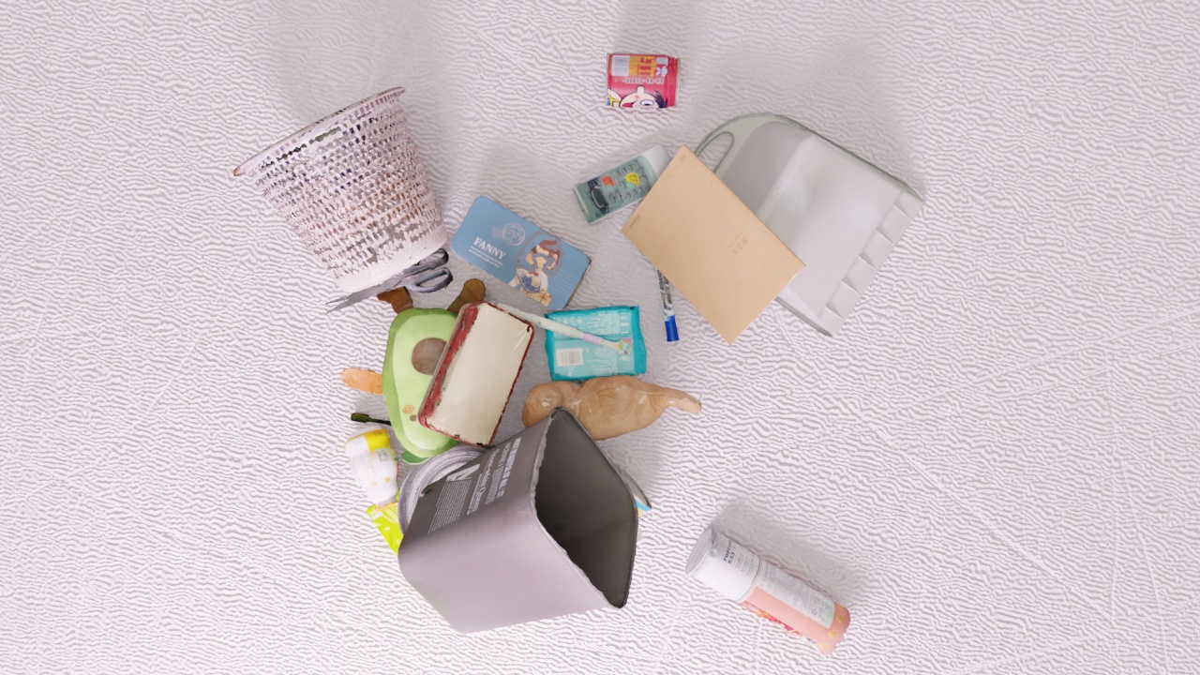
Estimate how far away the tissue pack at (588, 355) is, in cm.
112.9
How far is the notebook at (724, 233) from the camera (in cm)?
106.7
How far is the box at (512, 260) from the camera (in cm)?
111.8
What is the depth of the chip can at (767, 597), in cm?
114.0
